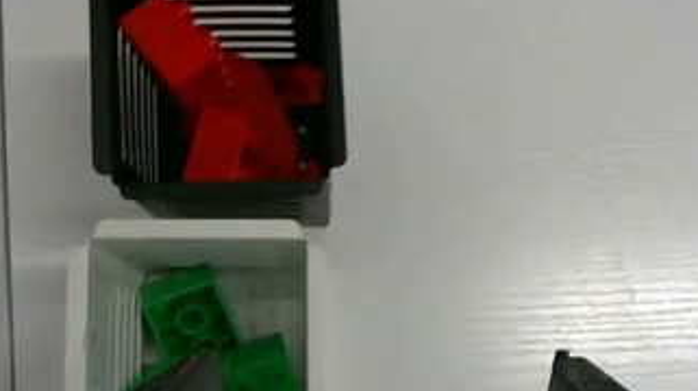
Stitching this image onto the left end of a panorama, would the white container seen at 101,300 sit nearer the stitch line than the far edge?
no
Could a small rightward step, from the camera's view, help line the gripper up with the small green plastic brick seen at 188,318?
no
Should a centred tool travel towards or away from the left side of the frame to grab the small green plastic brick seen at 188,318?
towards
